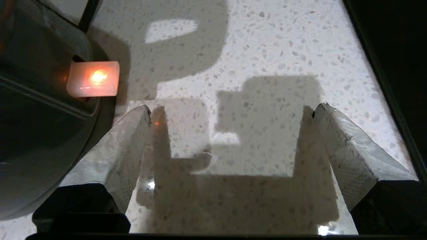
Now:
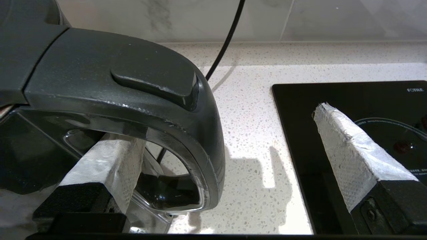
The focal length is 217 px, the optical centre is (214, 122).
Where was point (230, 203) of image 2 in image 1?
[214, 75]
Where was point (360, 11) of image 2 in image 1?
out of view
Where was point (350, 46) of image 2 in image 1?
out of view
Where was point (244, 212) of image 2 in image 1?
[242, 87]
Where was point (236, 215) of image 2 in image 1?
[227, 93]
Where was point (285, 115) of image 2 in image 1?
out of view
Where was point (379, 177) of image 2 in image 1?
on the gripper
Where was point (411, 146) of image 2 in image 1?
out of view
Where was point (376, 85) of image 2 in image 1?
out of view
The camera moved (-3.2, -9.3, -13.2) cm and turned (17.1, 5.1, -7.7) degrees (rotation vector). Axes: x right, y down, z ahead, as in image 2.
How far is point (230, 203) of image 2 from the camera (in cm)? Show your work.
Match in image 1: (214, 75)
Lens distortion: small
Corrected for the turn = (214, 75) rotated by (-17.1, -5.1, 7.7) degrees = (197, 139)
Disparity in y = 139 - 203 = -64 px
Pixels from centre = 139 - 122 = 17 px
Depth = (focal length · move down - pixels from centre · move ahead) / disparity = (217 · (-9.3) - 17 · (-13.2)) / (-64) = (-2018.1 - (-224.4)) / (-64) = -1793.7 / (-64) = 28.0 cm
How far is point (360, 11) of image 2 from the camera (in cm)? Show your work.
Match in image 1: out of view, so can't triangulate
Depth by eye ≈ 33.9 cm
